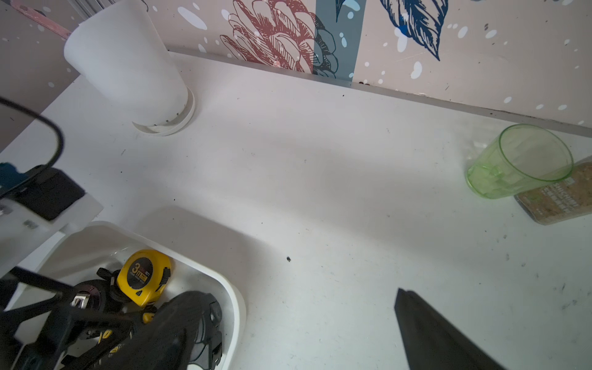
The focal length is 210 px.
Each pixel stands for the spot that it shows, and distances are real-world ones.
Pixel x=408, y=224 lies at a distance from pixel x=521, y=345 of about 16.1 cm.
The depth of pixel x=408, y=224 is 29.4 cm.
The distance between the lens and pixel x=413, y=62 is 38.9 cm.
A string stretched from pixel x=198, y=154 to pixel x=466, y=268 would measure 42.8 cm.
